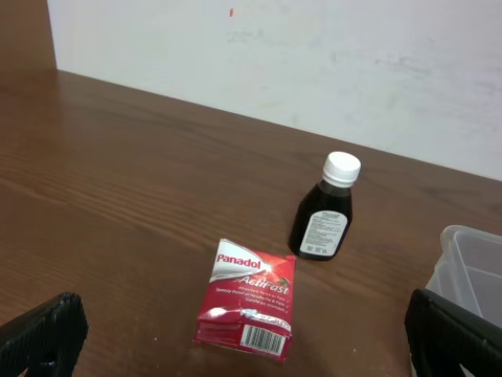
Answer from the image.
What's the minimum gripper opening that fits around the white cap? 0.029 metres
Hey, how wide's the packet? 0.065 metres
